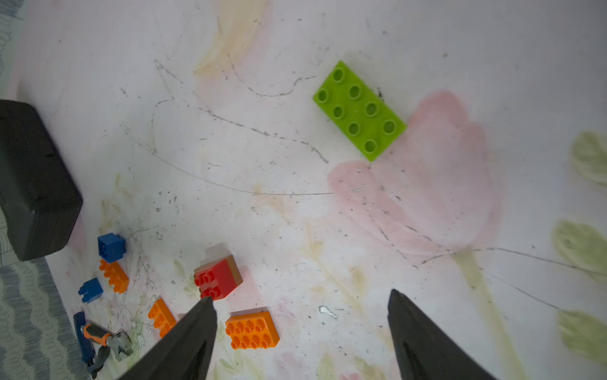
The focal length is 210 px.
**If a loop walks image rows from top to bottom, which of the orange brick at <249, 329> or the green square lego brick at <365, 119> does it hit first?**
the green square lego brick

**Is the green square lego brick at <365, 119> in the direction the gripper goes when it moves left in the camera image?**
no

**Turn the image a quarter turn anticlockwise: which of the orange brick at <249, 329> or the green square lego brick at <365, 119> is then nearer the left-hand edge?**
the green square lego brick

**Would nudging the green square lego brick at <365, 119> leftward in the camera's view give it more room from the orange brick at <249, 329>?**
no

